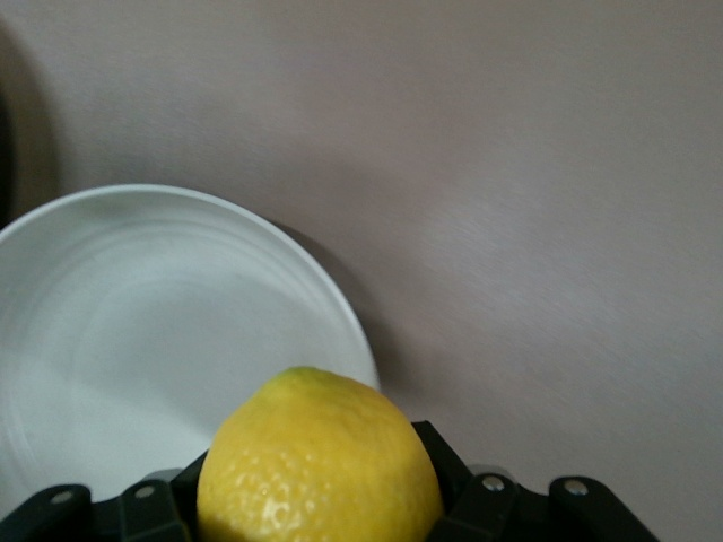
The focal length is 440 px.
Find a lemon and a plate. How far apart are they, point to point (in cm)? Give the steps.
Lemon: pixel (319, 461), depth ≈ 9.3 cm
Plate: pixel (136, 329), depth ≈ 20.1 cm
Offset in the image plane ≈ 9.7 cm
Depth offset = 20.1 − 9.3 = 10.8 cm
Total distance = √(offset in the image plane² + depth offset²) = √(9.7² + 10.8²) = 14.5 cm
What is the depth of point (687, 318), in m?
0.198
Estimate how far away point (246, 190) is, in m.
0.197
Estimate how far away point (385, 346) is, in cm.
20.2
